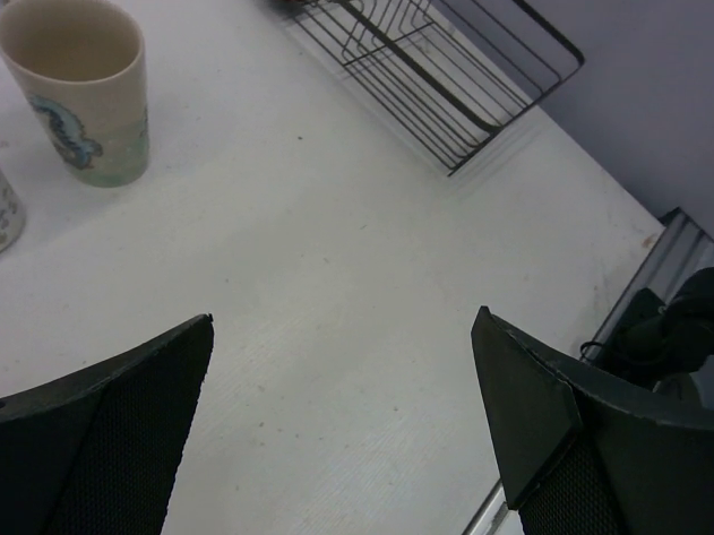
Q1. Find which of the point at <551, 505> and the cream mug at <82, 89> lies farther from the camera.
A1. the cream mug at <82, 89>

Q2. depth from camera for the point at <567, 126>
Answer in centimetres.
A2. 72.3 cm

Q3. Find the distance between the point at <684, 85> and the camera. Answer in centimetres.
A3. 58.7 cm

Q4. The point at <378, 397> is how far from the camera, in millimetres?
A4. 411 mm

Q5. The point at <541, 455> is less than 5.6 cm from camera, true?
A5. no

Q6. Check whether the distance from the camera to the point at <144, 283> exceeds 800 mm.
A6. no

